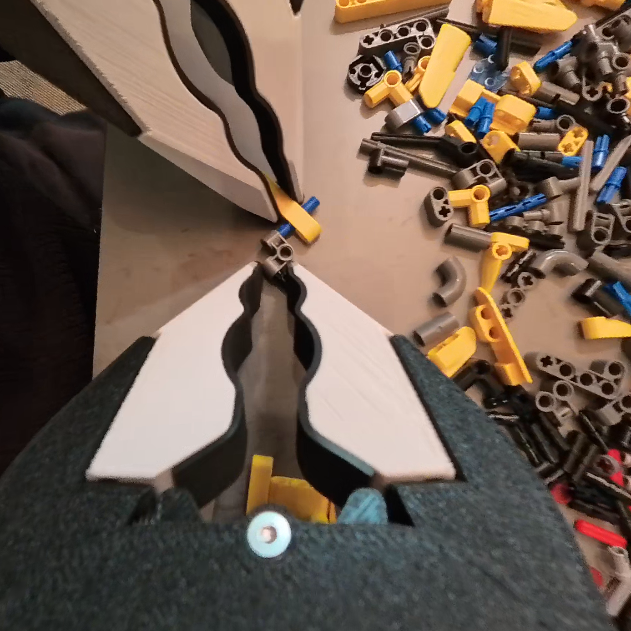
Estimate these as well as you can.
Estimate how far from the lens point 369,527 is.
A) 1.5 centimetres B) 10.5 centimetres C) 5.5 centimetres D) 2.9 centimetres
C
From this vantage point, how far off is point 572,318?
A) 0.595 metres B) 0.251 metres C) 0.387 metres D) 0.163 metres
D
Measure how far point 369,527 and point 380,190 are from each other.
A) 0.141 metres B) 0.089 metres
A
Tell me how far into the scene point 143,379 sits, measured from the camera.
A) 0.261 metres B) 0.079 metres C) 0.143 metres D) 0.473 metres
B
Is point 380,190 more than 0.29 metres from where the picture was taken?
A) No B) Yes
A
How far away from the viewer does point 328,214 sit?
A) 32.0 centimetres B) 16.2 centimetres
B
